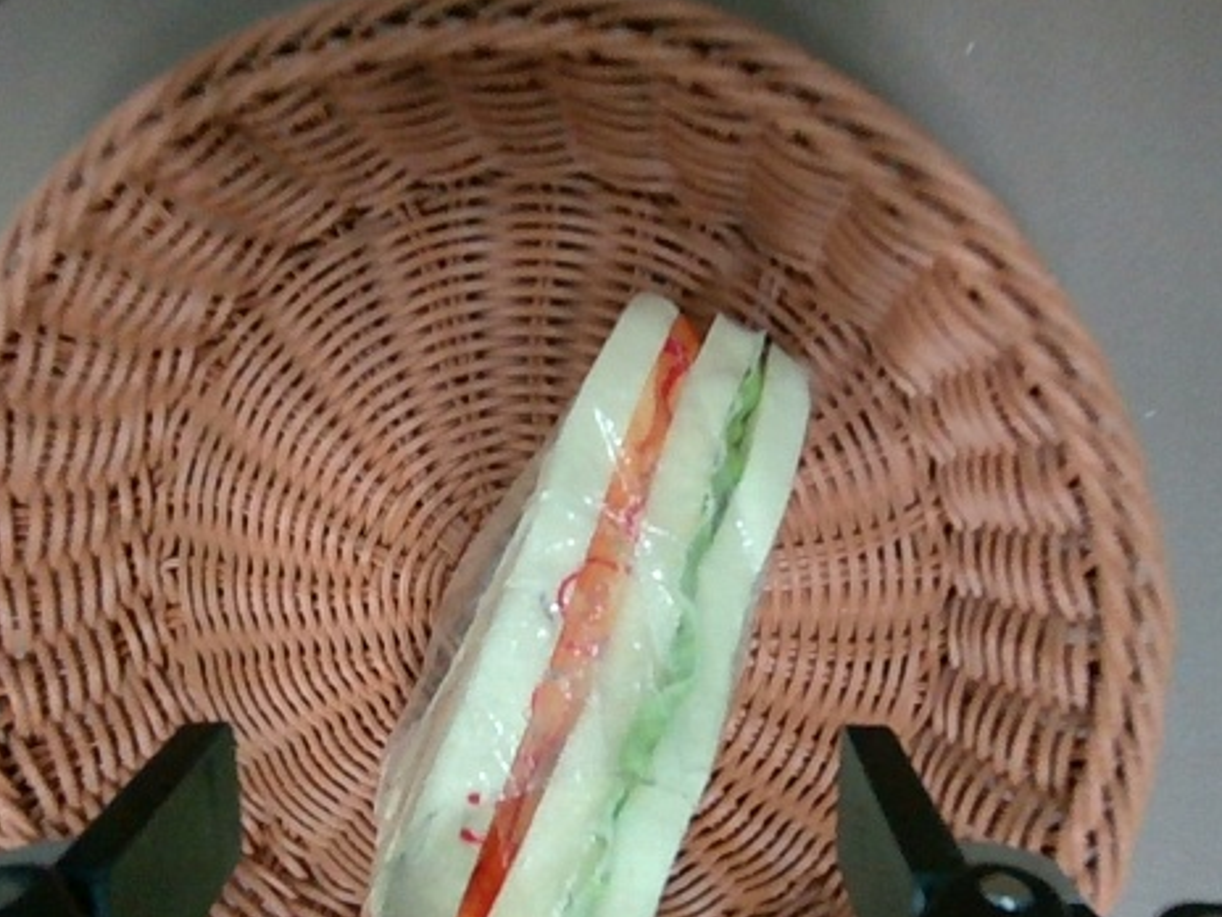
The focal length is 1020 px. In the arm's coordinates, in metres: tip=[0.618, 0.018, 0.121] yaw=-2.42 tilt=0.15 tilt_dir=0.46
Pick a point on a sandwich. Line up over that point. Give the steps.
Sandwich: pixel (604, 689)
Where the gripper would land: (566, 698)
Gap right in the picture ≈ 0.006 m
Gap up in the picture ≈ -0.001 m
Picture right, in the arm's axes = (cos(yaw), sin(yaw)) = (cos(-2.42), sin(-2.42)) = (-0.751, -0.661)
Picture up, in the arm's axes = (-sin(yaw), cos(yaw)) = (0.661, -0.751)
Move = gap right × picture right + gap up × picture up = 0.006 × (-0.751, -0.661) + (-0.001) × (0.661, -0.751) = (-0.005, -0.003) m
Target = tip + move = (0.618, 0.018) + (-0.005, -0.003) = (0.613, 0.015) m
Distance to move = √((-0.005)² + (-0.003)²) = 0.006 m
Lined up before moving (within 0.02 m)? 0.006 < 0.02, so yes
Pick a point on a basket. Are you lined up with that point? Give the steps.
Basket: pixel (172, 425)
Where the gripper would land: (566, 698)
Gap right in the picture ≈ -0.129 m
Gap up in the picture ≈ 0.034 m
Picture right, in the arm's axes = (cos(yaw), sin(yaw)) = (cos(-2.42), sin(-2.42)) = (-0.751, -0.661)
Picture up, in the arm's axes = (-sin(yaw), cos(yaw)) = (0.661, -0.751)
Move = gap right × picture right + gap up × picture up = -0.129 × (-0.751, -0.661) + 0.034 × (0.661, -0.751) = (0.119, 0.060) m
Target = tip + move = (0.618, 0.018) + (0.119, 0.060) = (0.737, 0.078) m
Distance to move = √(0.119² + 0.060²) = 0.133 m
Lined up (within 0.02 m)? 0.133 ≥ 0.02, so no
